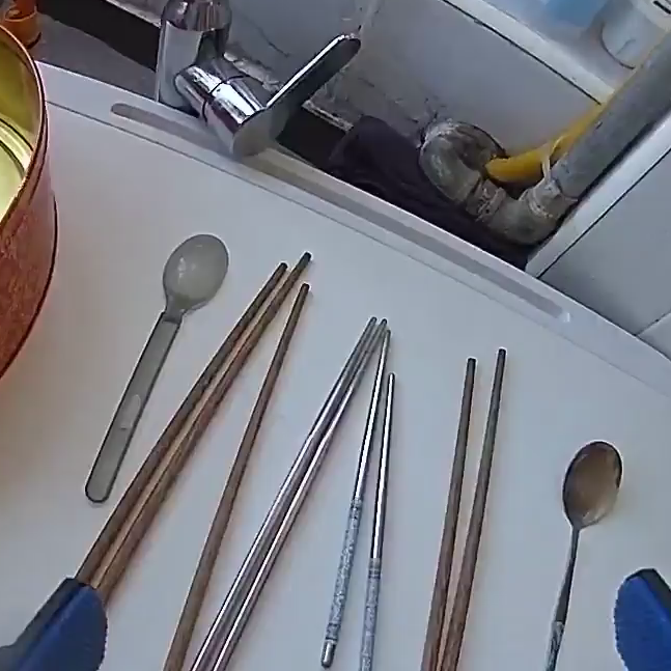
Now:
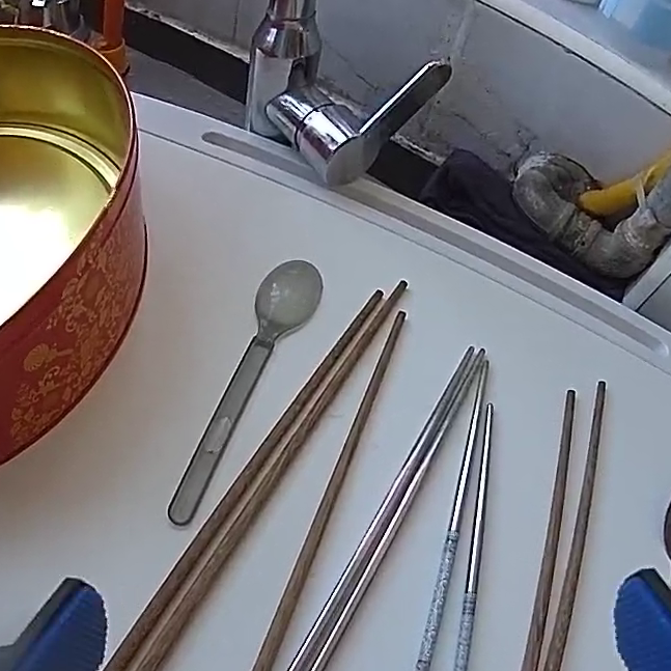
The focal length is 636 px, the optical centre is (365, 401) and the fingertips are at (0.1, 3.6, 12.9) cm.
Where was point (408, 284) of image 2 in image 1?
[311, 256]
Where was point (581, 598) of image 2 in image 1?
[484, 560]
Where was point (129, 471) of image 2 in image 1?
[45, 451]
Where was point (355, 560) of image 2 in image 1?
[265, 528]
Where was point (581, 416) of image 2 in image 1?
[481, 384]
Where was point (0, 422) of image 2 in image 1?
out of view
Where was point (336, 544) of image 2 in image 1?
[246, 514]
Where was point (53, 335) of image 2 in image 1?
out of view
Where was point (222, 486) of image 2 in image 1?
[136, 462]
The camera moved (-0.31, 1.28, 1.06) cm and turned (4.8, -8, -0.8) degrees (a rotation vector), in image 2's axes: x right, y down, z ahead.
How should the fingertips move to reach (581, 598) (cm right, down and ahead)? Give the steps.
In image 1: (484, 560)
Lens distortion: too large to triangulate
Depth: about 28.9 cm
Right of the camera: about 10.6 cm
Down from the camera: about 9.7 cm
Offset = (right, down, depth) - fingertips = (10.6, 9.7, 28.9) - (0.1, 3.6, 12.9) = (10.5, 6.1, 16.0) cm
Between the fingers? no
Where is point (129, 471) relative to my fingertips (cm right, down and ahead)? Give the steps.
In image 1: (45, 451)
Lens distortion: large, but it mostly cancels out here
With the camera's turn undone = (45, 451) rotated by (-4.8, 8, 0.8) degrees = (146, 497)
Disparity in y = 497 - 471 = 26 px
Pixels from centre = 497 - 401 = 96 px
Depth = (focal length * move down - pixels from centre * move ahead) / disparity = (636 * 1.28 - 96 * 1.06) / 26 = (814.08 - 101.76) / 26 = 712.32 / 26 = 27.4 cm
Right of the camera: about -10.8 cm
Down from the camera: about 3.2 cm
Offset = (right, down, depth) - fingertips = (-10.8, 3.2, 27.4) - (0.1, 3.6, 12.9) = (-10.9, -0.4, 14.5) cm
Between the fingers? no
